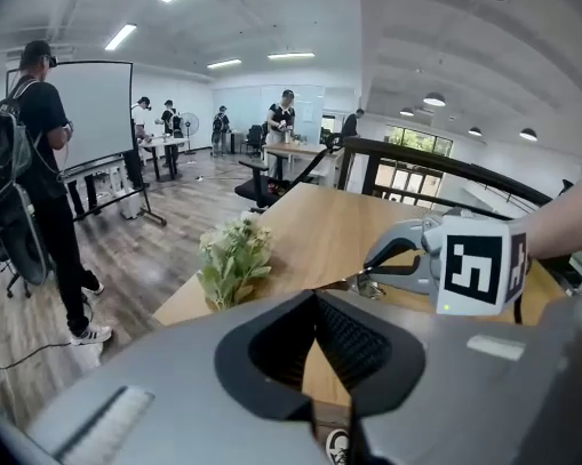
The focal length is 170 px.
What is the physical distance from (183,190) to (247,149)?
11.964 ft

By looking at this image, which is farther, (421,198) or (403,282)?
(421,198)

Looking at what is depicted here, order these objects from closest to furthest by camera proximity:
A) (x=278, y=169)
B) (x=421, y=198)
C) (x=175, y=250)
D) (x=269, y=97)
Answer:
(x=421, y=198)
(x=175, y=250)
(x=278, y=169)
(x=269, y=97)

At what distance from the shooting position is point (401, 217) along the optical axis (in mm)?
603

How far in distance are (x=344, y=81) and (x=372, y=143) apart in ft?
16.82

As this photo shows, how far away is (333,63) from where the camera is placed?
11.379ft

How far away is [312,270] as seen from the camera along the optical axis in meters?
0.38

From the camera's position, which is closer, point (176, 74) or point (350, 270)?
point (350, 270)

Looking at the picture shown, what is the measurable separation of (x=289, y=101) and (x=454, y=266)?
3039 millimetres

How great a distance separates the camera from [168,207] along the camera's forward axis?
2.15m

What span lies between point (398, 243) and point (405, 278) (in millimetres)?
46

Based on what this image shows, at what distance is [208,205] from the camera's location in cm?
228.1

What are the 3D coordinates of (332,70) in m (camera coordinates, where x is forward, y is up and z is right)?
(3.636, 4.737, 1.070)

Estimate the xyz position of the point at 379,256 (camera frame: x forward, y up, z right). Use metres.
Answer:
(0.227, -0.037, 0.124)

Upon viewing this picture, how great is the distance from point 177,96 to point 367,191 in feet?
21.28

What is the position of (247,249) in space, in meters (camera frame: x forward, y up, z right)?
(0.322, -0.032, -0.081)

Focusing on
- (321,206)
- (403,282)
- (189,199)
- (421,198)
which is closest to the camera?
(403,282)

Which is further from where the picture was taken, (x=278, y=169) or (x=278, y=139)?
(x=278, y=139)

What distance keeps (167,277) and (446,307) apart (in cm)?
163.0

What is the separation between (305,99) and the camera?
441.8cm

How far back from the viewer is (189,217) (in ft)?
6.49

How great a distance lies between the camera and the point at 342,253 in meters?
0.43

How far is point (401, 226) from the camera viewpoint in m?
0.19
